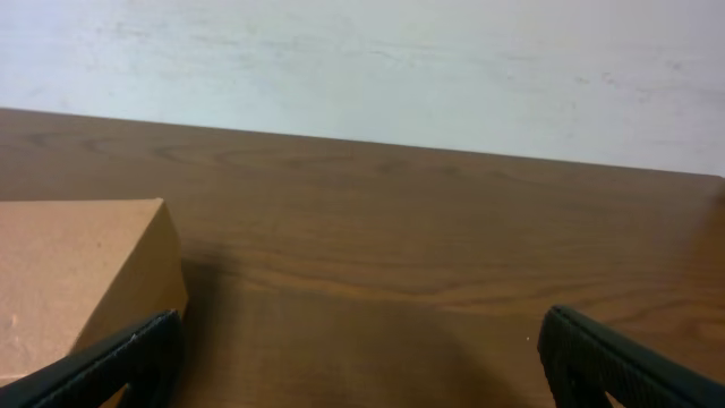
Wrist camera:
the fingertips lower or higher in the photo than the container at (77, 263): lower
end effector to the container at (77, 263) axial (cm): 9.0
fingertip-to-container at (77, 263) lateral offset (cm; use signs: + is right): -15.0
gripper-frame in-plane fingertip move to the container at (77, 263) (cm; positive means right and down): -15.0, 3.9
